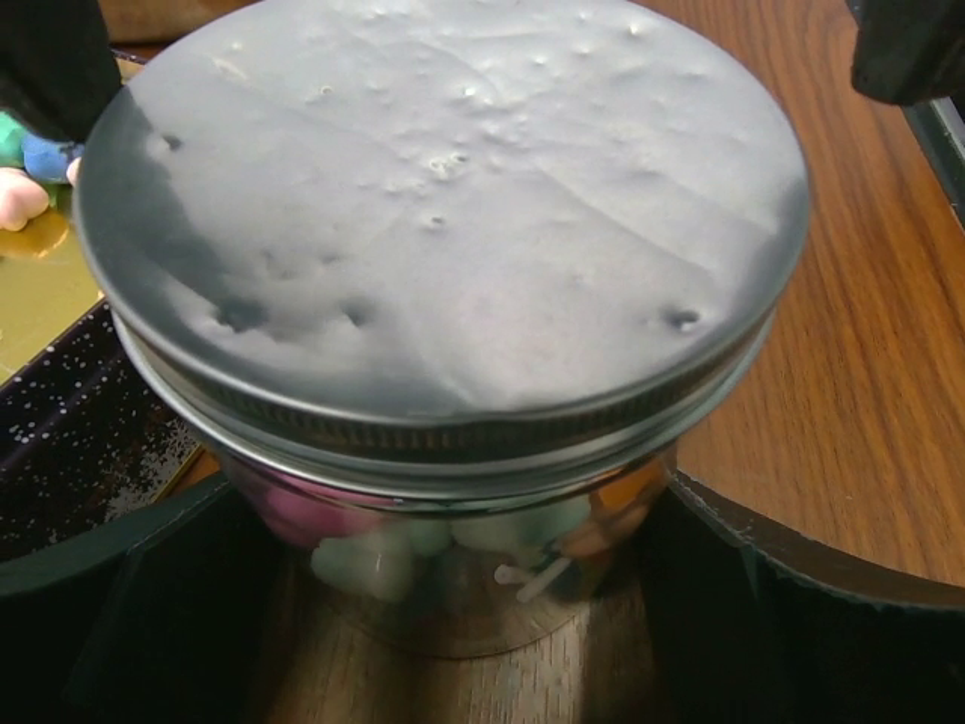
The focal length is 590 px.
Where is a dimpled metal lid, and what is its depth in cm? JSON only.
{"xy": [410, 214], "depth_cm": 6.3}
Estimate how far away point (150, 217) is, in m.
0.060
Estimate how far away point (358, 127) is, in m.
0.071
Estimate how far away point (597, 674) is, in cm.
12.6
